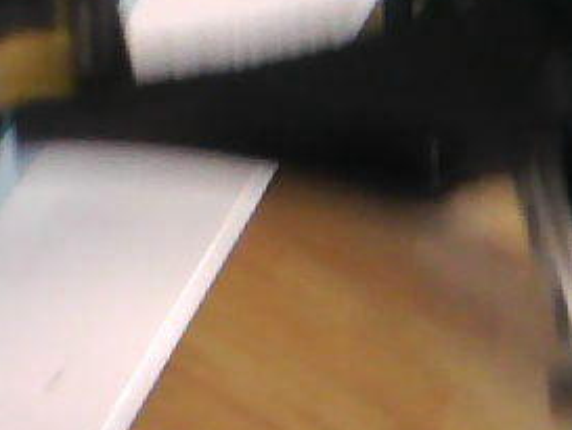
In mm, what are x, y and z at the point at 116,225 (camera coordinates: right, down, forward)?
(-85, 5, 513)

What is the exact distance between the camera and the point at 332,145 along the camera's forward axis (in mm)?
149

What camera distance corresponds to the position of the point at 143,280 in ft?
1.640

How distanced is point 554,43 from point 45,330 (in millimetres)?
350

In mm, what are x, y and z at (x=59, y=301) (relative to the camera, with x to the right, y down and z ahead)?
(-105, 40, 469)

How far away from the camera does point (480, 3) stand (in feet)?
0.481

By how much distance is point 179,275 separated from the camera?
512 mm

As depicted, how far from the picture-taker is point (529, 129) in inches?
5.64

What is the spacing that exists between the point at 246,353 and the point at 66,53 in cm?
147.3

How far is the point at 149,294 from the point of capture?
0.496 metres

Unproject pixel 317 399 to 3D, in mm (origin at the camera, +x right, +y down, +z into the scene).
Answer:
(49, 290, 1620)

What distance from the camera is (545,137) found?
0.473 feet

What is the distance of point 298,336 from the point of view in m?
1.686

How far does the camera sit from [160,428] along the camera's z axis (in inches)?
57.19
